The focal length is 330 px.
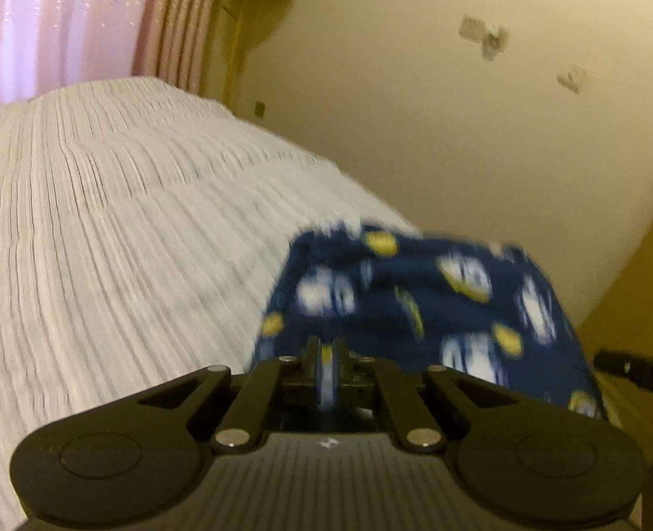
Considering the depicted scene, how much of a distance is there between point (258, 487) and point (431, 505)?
0.030 metres

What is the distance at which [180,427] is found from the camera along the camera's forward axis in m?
0.062

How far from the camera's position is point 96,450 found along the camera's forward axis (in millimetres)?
50

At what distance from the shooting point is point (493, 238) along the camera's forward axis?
104.0cm

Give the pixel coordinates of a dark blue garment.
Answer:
[426, 300]

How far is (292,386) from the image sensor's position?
0.320 ft

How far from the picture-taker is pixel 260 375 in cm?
9.5

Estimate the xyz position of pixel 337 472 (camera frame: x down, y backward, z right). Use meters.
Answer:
(0.037, -0.053, 0.002)

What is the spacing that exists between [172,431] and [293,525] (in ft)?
0.115

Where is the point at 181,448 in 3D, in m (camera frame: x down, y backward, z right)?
(0.036, -0.055, -0.029)

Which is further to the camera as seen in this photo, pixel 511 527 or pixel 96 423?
pixel 96 423

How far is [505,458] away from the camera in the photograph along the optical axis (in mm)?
51

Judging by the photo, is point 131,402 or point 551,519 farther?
point 131,402

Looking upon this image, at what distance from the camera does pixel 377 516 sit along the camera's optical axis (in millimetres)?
42

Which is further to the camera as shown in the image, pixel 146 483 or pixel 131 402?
pixel 131 402

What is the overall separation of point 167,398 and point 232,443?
2.9cm

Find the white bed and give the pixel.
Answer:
(116,248)

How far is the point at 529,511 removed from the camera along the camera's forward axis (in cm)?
3.7

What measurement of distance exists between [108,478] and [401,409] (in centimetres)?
6.7
